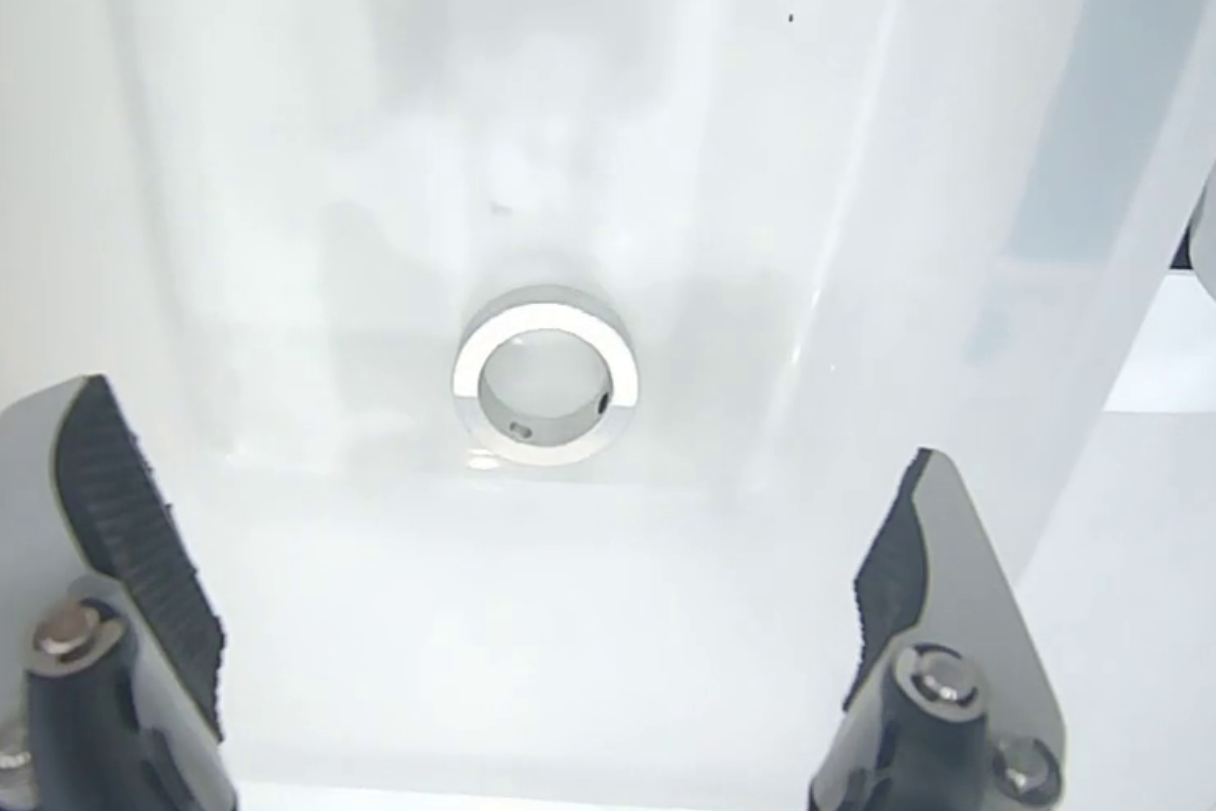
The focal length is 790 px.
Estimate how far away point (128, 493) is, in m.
0.100
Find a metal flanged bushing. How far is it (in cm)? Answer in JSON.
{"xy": [557, 426], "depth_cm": 21.6}
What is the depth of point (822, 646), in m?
0.264
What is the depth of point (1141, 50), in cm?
17.2
